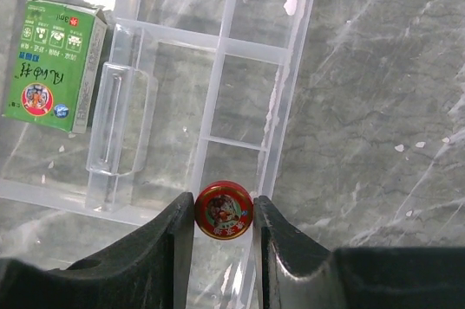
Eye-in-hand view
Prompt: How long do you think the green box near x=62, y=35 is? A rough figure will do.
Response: roughly 6 centimeters

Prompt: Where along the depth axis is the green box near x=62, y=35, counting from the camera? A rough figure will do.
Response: roughly 15 centimeters

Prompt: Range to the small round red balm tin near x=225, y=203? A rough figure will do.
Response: roughly 15 centimeters

